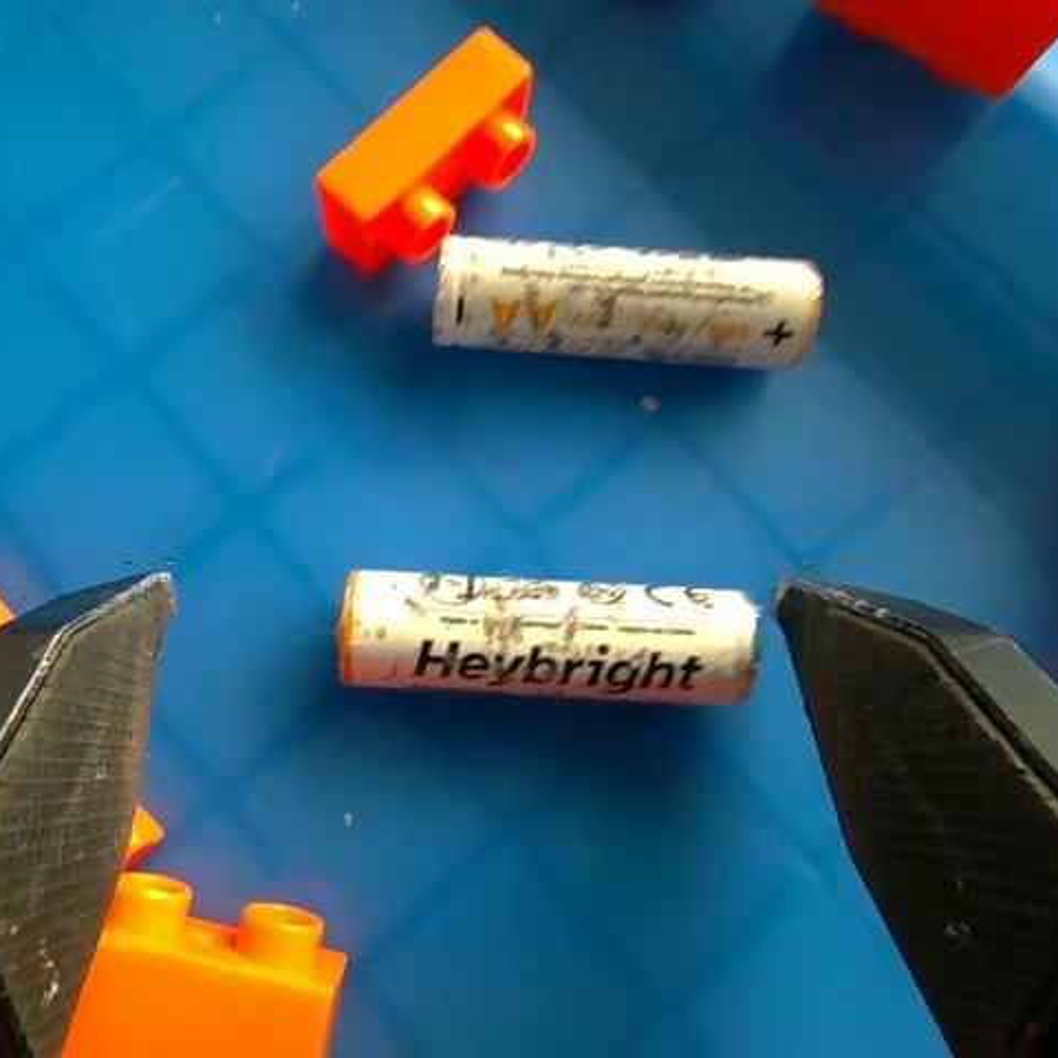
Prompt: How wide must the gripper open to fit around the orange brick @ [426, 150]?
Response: I'd say 15 mm.

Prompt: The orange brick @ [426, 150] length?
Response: Estimated 34 mm.

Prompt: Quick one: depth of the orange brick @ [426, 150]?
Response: It's roughly 109 mm from the lens.

